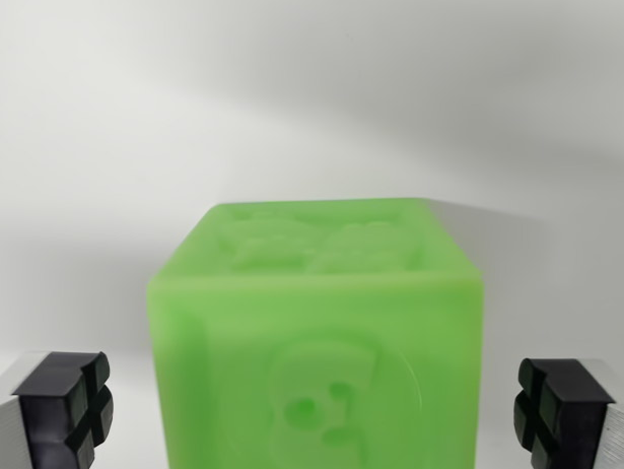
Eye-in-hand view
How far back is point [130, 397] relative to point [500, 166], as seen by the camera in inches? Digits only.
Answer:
0.9
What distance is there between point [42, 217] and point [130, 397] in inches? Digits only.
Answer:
2.2
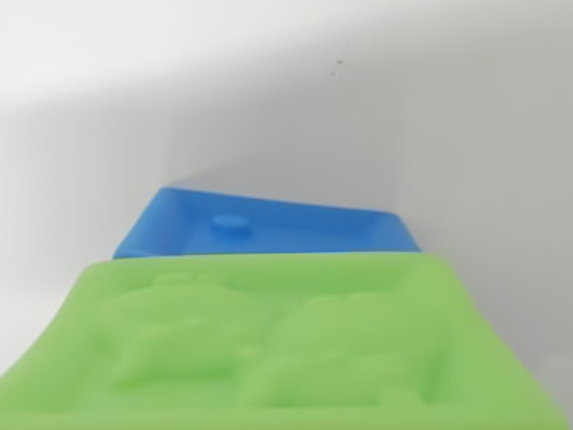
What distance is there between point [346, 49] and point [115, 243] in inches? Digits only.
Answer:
2.6
